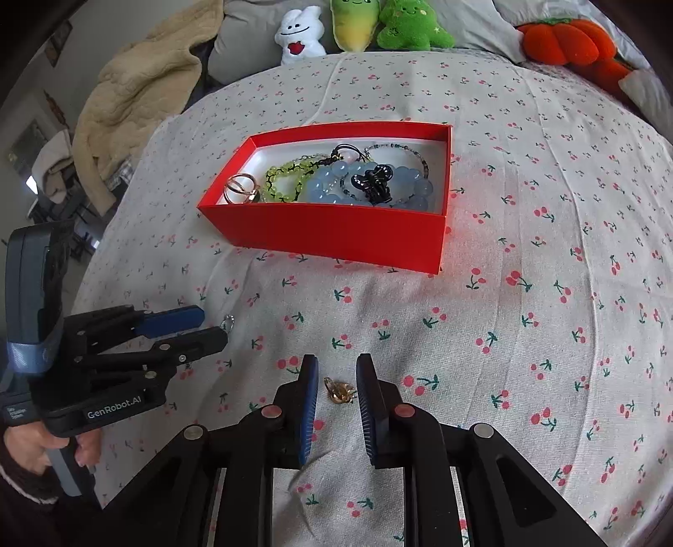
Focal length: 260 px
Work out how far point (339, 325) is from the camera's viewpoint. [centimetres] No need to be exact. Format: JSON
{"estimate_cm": 16}
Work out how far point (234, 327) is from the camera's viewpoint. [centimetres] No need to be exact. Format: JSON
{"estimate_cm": 18}
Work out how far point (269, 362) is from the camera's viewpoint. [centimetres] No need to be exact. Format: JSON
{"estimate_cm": 16}
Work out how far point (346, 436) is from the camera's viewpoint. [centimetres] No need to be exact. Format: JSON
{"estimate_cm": 13}
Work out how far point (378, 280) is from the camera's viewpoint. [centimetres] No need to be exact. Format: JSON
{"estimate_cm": 16}
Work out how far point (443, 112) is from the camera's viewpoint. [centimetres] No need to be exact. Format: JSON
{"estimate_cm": 22}
